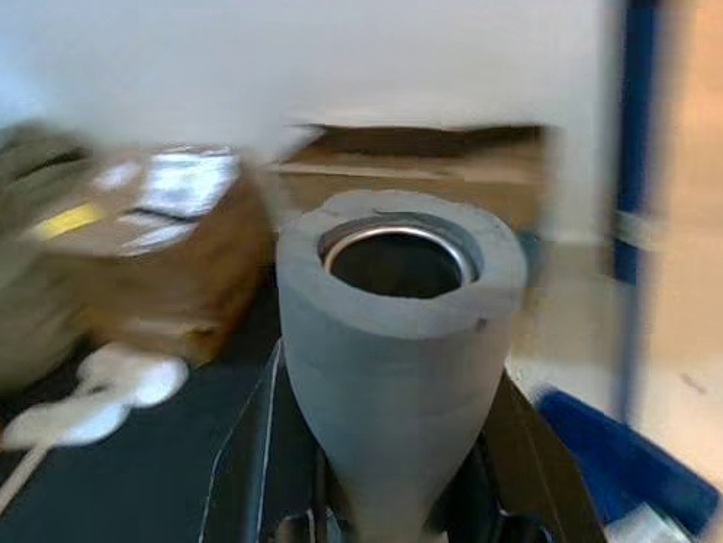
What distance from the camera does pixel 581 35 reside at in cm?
82.9

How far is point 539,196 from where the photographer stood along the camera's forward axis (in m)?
0.833

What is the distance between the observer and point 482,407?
68 millimetres

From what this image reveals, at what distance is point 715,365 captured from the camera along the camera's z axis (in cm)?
92.5

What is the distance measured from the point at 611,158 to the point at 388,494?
954 mm

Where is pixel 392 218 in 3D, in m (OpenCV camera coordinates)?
(0.004, -0.007, 0.074)

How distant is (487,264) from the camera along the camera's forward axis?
65mm

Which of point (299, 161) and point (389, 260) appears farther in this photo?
point (299, 161)

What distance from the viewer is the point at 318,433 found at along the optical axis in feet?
0.227

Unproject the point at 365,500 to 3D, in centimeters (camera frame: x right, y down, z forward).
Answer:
(0.0, 2.9, 7.4)

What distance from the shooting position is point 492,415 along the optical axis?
74 millimetres

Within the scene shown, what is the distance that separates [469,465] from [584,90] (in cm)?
90.5

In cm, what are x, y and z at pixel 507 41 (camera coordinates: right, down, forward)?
(21.0, -33.4, 85.4)

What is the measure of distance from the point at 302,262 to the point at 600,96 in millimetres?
920

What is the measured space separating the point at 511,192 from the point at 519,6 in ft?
0.862

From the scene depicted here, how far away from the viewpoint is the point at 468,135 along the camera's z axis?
0.902m

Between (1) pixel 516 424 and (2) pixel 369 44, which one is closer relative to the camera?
(1) pixel 516 424

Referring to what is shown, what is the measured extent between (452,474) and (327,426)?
0.018 metres

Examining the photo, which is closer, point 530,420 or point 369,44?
point 530,420

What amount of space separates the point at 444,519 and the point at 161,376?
3.797ft

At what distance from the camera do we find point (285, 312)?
66 millimetres
